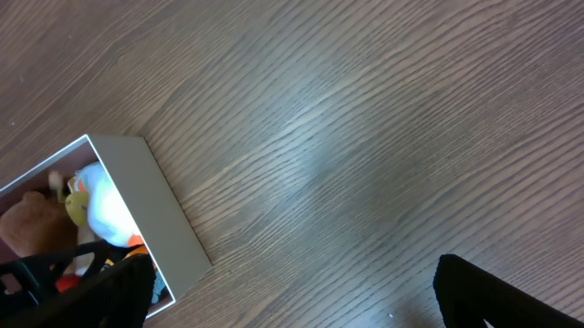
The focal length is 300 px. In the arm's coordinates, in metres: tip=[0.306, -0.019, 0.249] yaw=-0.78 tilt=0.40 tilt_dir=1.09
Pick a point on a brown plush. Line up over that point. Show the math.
Brown plush: at (37, 226)
Spot straight below the gripper: (317, 182)
Offset right in the image ≈ -0.301 m
Offset up in the image ≈ -0.047 m
Image right, in the arm's axes = (cos(yaw), sin(yaw)) = (cos(-0.78), sin(-0.78)) = (0.711, -0.703)
Image up, in the arm's axes = (-sin(yaw), cos(yaw)) = (0.703, 0.711)
Move = offset right × image right + offset up × image up = -0.301 × (0.711, -0.703) + (-0.047) × (0.703, 0.711) = (-0.247, 0.178) m
New position = tip + move = (0.306, -0.019) + (-0.247, 0.178) = (0.059, 0.159) m
Length of the move = √((-0.247)² + 0.178²) = 0.304 m
Already lined up (within 0.02 m)? 0.304 ≥ 0.02, so no
